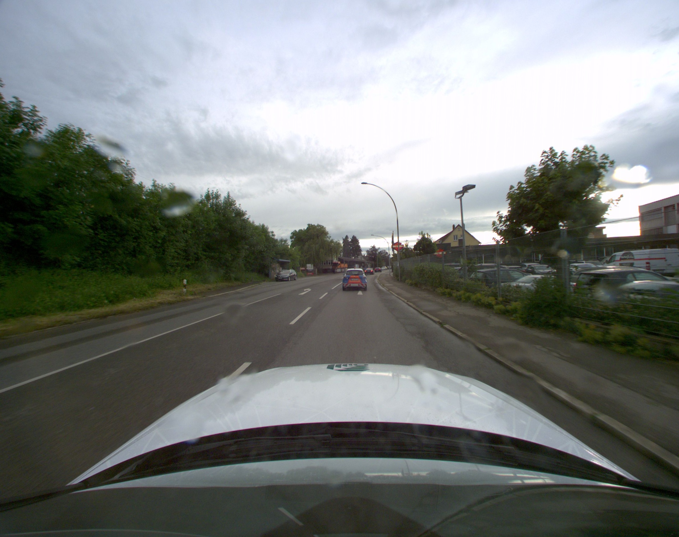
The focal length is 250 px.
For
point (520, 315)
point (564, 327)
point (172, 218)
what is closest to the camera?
point (564, 327)

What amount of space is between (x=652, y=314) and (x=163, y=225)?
21641 millimetres

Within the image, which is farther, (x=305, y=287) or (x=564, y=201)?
(x=305, y=287)

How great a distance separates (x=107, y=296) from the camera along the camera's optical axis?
10.7 metres

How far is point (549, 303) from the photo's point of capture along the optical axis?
564 cm

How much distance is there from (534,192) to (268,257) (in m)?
31.6

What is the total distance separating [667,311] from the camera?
4000 millimetres

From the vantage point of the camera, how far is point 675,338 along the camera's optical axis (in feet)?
12.4

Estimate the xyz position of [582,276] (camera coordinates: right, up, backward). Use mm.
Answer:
(5447, -217, -5795)

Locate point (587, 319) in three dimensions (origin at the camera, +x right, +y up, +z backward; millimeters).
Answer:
(4817, -1028, -5032)

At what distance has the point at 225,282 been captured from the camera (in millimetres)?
24566

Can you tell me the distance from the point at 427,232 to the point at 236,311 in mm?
22667

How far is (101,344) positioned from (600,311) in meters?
10.3

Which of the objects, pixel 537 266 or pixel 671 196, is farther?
pixel 671 196

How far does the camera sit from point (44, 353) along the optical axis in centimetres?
491

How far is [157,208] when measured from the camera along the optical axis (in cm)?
1655

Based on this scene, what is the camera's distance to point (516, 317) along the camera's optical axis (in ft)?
21.2

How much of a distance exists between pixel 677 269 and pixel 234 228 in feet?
84.1

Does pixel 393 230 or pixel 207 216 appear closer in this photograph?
pixel 207 216

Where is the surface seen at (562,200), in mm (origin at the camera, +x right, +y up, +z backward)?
(6819, 2044, -7959)

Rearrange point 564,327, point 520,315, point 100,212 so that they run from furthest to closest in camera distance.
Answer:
point 100,212, point 520,315, point 564,327

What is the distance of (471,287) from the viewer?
10.3 metres

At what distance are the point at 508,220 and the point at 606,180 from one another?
111 inches
